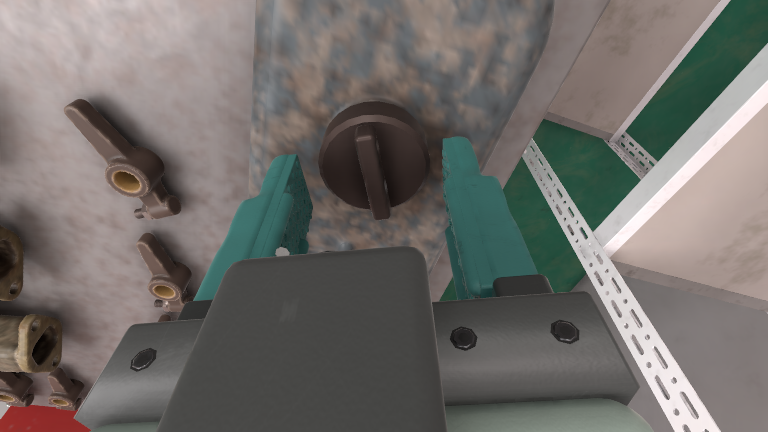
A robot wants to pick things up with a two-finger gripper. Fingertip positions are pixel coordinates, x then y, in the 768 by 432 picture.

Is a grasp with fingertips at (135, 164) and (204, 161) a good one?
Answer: No

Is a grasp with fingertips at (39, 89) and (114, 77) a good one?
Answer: No

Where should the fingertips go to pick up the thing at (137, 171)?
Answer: [[102, 162], [168, 153]]

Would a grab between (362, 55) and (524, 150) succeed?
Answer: No

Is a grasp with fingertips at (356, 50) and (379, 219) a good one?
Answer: Yes

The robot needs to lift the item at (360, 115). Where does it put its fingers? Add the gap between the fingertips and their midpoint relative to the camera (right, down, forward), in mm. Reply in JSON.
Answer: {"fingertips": [[296, 144], [451, 151]], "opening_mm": 70, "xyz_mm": [-4, -31, 170]}

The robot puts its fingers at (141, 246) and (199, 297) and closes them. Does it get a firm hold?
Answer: No

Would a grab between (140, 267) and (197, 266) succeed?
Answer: Yes

